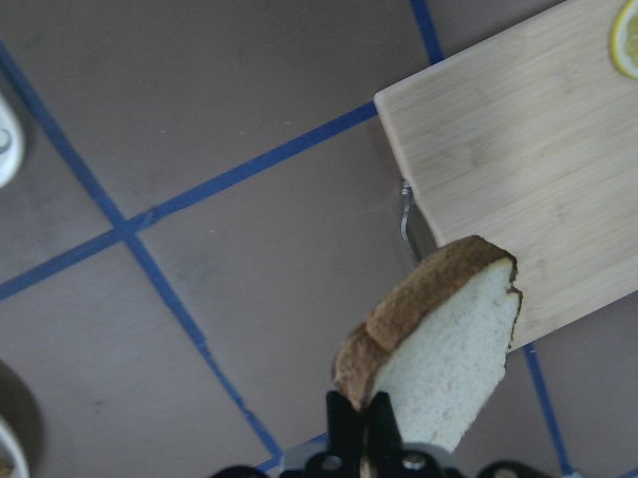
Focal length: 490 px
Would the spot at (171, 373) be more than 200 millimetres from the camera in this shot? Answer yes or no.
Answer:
Yes.
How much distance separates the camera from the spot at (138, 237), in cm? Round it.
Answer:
33 centimetres.
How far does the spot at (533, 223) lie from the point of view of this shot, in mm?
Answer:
361 millimetres.
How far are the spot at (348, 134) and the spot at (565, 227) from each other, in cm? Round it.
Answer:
18 centimetres.
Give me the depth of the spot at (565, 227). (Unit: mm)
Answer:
367 millimetres.
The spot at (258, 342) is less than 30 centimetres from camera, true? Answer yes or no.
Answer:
No.
